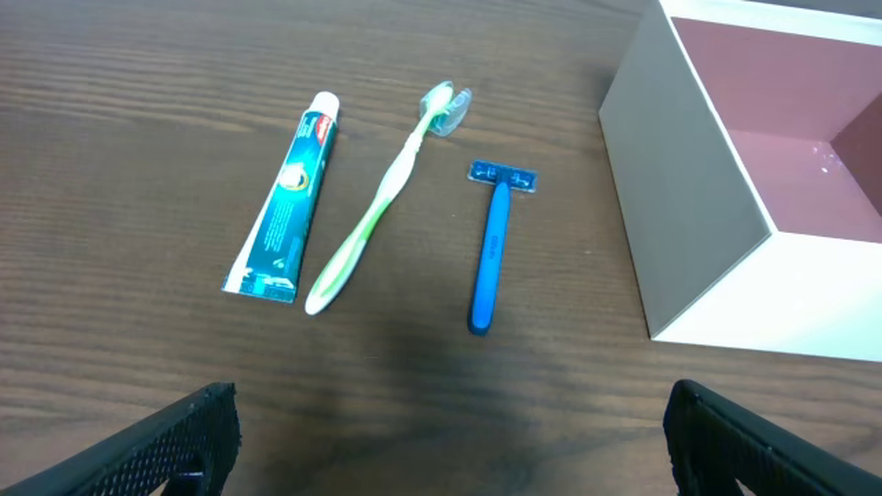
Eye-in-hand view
Prompt: If the photo were flipped vertically, which side would the toothpaste be on, left or right?
Response: left

Prompt: Which way, right or left, should the toothpaste be pushed, as seen from the camera, to bring it to the middle of the picture?
Response: right

